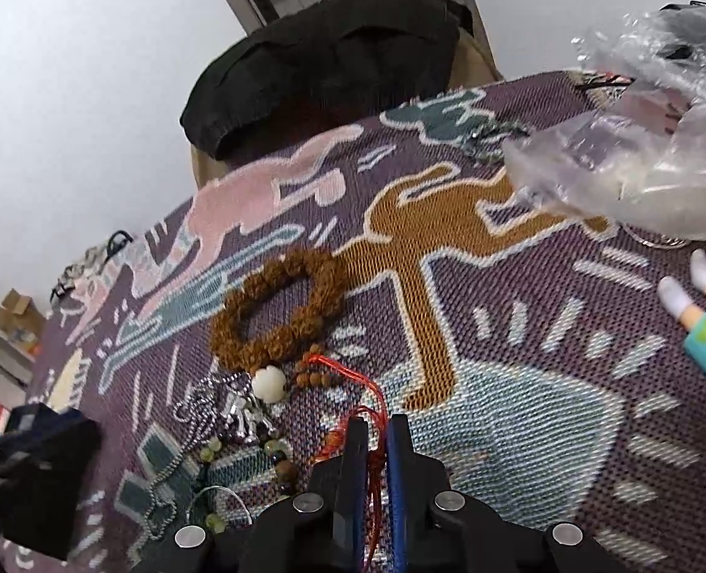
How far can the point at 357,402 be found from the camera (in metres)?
0.17

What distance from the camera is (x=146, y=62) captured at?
121.2 centimetres

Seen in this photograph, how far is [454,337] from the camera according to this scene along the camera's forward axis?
17.4 centimetres

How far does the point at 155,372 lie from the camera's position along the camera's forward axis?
0.26 meters

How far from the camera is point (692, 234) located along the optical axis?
10.8 centimetres

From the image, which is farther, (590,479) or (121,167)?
(121,167)

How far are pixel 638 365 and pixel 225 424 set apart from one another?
208 millimetres

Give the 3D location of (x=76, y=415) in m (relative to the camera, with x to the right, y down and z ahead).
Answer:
(-0.241, 0.102, 0.251)

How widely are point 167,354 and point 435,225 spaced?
0.22 m

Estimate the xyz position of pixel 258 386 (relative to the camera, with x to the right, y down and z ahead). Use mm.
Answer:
(-49, 50, 185)

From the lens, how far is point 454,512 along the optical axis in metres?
0.07

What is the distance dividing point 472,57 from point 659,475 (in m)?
0.57

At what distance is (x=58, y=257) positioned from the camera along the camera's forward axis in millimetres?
1706

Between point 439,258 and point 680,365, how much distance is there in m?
0.14

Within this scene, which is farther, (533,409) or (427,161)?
(427,161)

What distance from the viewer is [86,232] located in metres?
1.66

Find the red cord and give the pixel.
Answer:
[378,465]

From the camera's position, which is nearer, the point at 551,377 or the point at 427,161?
the point at 551,377
